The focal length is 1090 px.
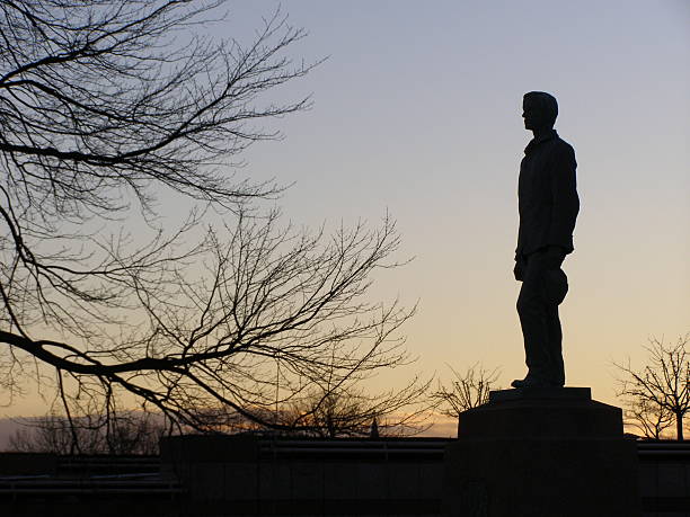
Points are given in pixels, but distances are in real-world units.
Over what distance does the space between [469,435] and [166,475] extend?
22.8ft

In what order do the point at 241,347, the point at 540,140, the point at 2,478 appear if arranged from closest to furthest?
the point at 241,347
the point at 540,140
the point at 2,478

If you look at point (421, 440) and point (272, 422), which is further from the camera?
point (421, 440)

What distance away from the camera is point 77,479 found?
1264 centimetres

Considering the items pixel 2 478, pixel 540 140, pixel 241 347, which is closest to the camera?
pixel 241 347

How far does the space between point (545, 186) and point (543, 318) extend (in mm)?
1443

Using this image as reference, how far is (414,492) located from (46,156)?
9.53 m

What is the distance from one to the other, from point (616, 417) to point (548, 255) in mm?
1853

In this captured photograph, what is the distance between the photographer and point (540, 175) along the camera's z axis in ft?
38.9

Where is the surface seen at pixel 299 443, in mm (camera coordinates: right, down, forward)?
(-749, 3032, 17812)

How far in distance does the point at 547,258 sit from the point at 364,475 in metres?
7.33

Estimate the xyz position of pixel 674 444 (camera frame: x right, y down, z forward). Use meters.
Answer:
(5.66, 3.19, 18.66)

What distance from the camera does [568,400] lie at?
37.3 ft

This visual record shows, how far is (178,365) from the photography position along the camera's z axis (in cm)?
1016

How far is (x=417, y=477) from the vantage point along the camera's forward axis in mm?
17969

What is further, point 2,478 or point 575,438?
point 2,478

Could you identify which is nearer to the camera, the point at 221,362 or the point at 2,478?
the point at 221,362

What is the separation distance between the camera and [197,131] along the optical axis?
1094cm

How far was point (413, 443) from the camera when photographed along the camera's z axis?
18359 millimetres

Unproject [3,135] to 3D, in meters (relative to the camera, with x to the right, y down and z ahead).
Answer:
(-3.36, -1.21, 10.71)

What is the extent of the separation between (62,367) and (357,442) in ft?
28.1

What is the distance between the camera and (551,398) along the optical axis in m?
11.4

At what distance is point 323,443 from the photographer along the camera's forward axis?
57.1 ft
